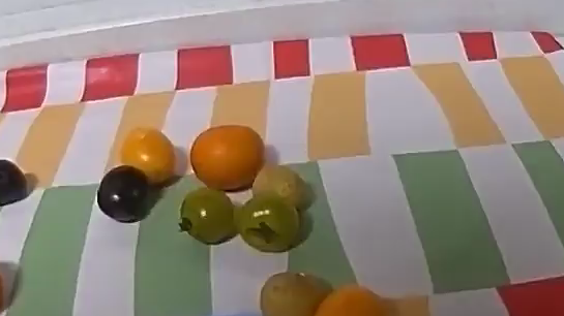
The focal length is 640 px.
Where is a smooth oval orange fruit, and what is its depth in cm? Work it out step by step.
Position in the image: (227, 155)
Edges: (189, 158), (263, 158)
Apparent span = 263 - 189 = 74 px
True span ≈ 4.1 cm
Distance from the camera = focal length · true span / apparent span = 640 · 4.1 / 74 = 35.5 cm
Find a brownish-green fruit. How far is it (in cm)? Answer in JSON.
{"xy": [290, 299], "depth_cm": 26.2}
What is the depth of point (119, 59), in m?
0.464
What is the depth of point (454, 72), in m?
0.462
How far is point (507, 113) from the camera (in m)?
0.418
